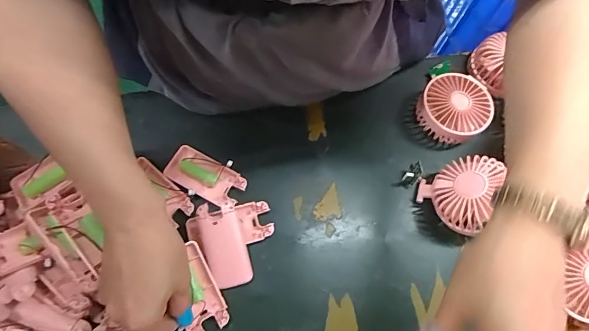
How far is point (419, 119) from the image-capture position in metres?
0.46

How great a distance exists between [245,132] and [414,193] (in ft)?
0.75

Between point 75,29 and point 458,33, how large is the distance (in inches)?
20.95

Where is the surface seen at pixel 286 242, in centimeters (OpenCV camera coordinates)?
(-0.9, 9.1, 41.2)

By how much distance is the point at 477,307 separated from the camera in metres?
0.22

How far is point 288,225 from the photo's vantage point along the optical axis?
16.46 inches

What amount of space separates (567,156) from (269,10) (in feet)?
0.73

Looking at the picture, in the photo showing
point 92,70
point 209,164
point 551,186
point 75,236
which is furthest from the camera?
point 209,164

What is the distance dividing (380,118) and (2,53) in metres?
0.40

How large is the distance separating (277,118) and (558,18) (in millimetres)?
309

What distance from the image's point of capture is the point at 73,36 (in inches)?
9.83

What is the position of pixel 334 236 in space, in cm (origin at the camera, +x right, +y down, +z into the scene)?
(4.8, 8.4, 41.7)

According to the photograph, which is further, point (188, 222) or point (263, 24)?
point (188, 222)

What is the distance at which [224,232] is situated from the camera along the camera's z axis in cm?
37.9

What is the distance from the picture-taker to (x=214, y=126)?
45.0 centimetres

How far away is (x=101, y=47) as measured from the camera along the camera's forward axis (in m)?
0.27

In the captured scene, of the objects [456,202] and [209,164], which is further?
[209,164]

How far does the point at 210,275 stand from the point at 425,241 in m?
0.26

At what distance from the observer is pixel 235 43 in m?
0.28

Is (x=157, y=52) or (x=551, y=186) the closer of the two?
(x=551, y=186)

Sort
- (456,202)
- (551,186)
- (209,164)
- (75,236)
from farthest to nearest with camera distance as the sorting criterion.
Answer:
(209,164), (456,202), (75,236), (551,186)

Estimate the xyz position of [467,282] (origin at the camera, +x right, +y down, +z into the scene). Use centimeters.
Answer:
(11.4, 7.7, 23.0)

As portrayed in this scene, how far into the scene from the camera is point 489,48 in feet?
1.52
